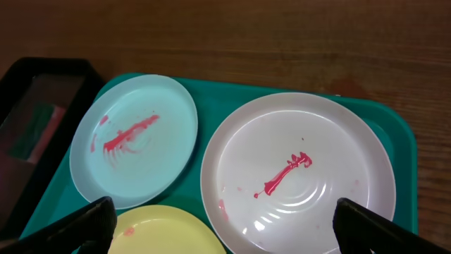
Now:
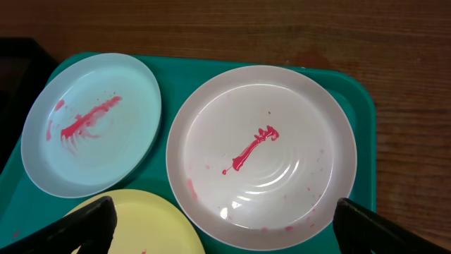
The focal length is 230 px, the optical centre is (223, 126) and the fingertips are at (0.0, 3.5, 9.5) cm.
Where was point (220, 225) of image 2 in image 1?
[250, 249]
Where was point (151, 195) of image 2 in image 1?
[184, 212]
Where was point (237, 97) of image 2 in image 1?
[271, 122]
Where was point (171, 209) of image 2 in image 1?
[203, 228]
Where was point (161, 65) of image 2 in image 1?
[199, 88]
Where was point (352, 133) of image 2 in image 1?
[390, 166]
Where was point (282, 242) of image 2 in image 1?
out of view
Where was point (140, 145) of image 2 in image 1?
[176, 163]
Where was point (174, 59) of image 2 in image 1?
[211, 83]
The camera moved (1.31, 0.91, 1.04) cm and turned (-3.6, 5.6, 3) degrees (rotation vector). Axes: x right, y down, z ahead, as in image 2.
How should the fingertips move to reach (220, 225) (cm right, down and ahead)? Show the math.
Same point in image 1: (250, 249)
Lens distortion: small
With the camera's turn undone = (250, 249) rotated by (3.6, -5.6, -3) degrees = (233, 229)
Shift in x = 233 - 220 = 13 px
Pixels from centre = 233 - 223 = 10 px
Depth = (focal length × move right - pixels from centre × move ahead) / shift = (230 × 1.31 - 10 × 1.04) / 13 = (301.3 - 10.4) / 13 = 290.9 / 13 = 22.4 cm
Right of the camera = (x - centre x) × depth / focal length = (220 - 223) × 22.4 / 230 = -0.3 cm
Down from the camera = (y - centre y) × depth / focal length = (225 - 126) × 22.4 / 230 = 9.6 cm
Offset = (right, down, depth) - fingertips = (-0.3, 9.6, 22.4) - (0.0, 3.5, 9.5) = (-0.3, 6.1, 12.9) cm
If I closed now, would that point be between the fingertips? no
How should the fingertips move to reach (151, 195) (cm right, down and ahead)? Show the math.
Same point in image 1: (184, 212)
Lens distortion: small
With the camera's turn undone = (184, 212) rotated by (3.6, -5.6, -3) degrees = (166, 200)
Shift in x = 166 - 151 = 15 px
Pixels from centre = 166 - 223 = -57 px
Depth = (focal length × move right - pixels from centre × move ahead) / shift = (230 × 1.31 - (-57) × 1.04) / 15 = (301.3 - (-59.28)) / 15 = 360.58 / 15 = 24.0 cm
Right of the camera = (x - centre x) × depth / focal length = (151 - 223) × 24.0 / 230 = -7.5 cm
Down from the camera = (y - centre y) × depth / focal length = (195 - 126) × 24.0 / 230 = 7.2 cm
Offset = (right, down, depth) - fingertips = (-7.5, 7.2, 24.0) - (0.0, 3.5, 9.5) = (-7.5, 3.7, 14.5) cm
If I closed now, would that point be between the fingertips? no
